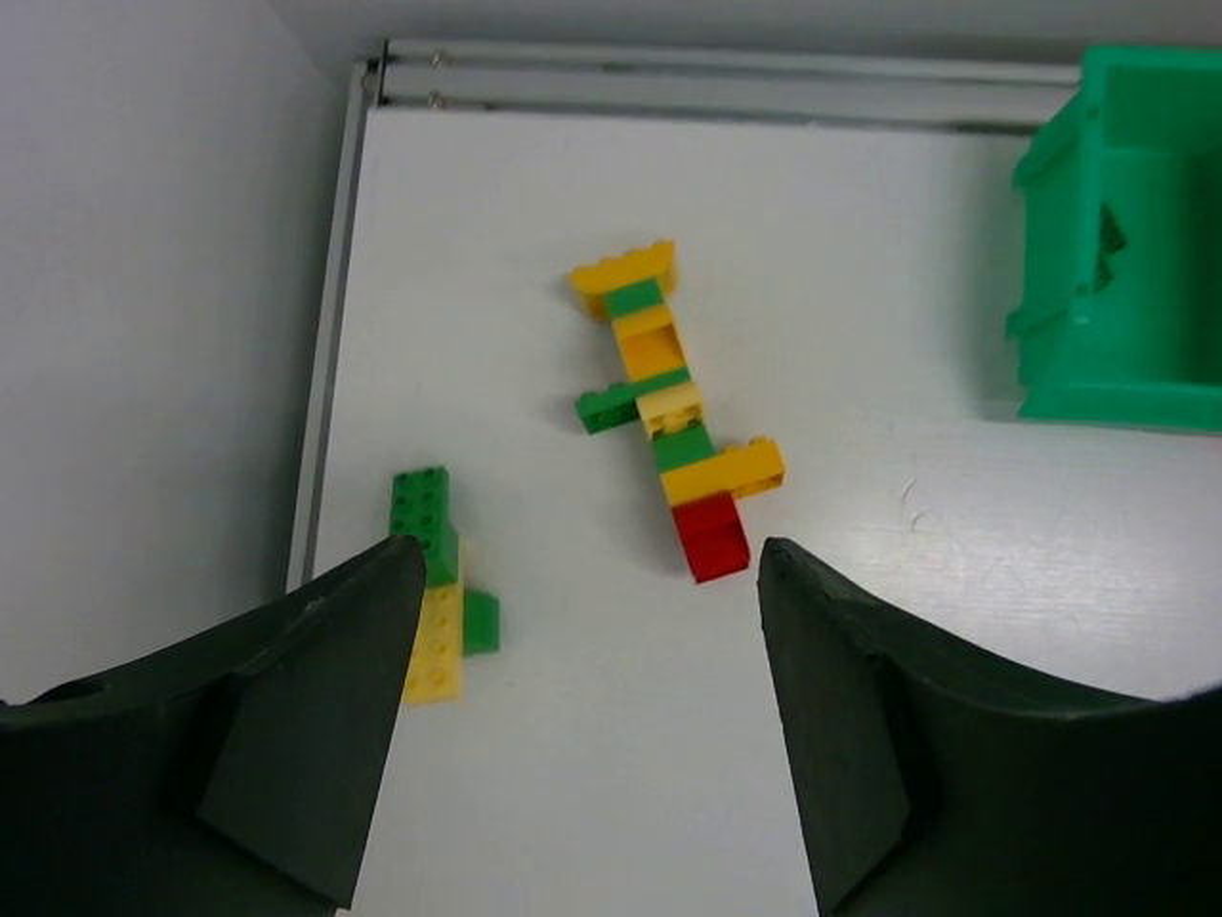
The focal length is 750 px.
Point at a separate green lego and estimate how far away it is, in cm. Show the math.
Pixel: (422, 491)
Edges: (414, 472), (431, 587)
Span in the image = √((431 − 414)² + (587 − 472)²) = 116 px
Actual span ≈ 6.8 cm
Depth = focal length × actual span / span in the image = 750 × 6.8 / 116 = 44.0 cm
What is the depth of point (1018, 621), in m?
0.418
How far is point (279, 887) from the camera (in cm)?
8.9
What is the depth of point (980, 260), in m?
0.436
